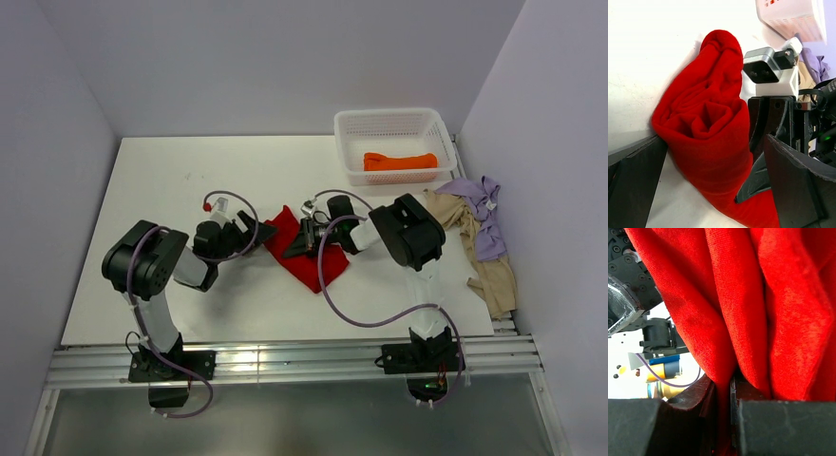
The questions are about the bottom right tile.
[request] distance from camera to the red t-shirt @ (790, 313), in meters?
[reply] 0.084 m.
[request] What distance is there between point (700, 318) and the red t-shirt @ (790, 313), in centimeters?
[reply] 4.8 cm.
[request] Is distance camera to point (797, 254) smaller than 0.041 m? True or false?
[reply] False.
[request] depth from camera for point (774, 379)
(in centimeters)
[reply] 9.9 cm.
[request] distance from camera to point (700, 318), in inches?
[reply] 4.1 in.
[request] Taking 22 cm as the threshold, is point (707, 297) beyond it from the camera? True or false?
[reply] False.
